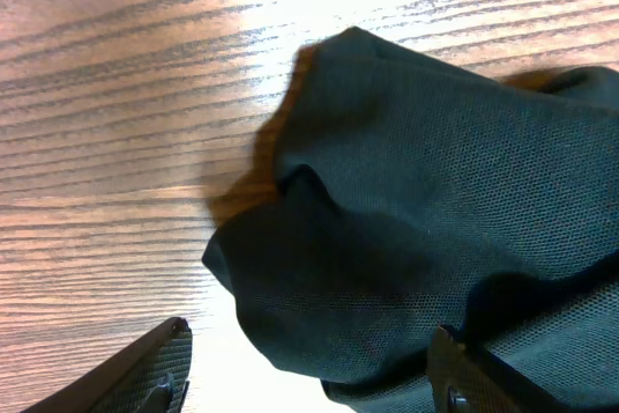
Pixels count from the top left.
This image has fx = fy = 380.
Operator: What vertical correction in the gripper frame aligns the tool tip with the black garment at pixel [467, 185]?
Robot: 0.027 meters up
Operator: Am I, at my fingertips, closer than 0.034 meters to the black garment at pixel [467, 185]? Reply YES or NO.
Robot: NO
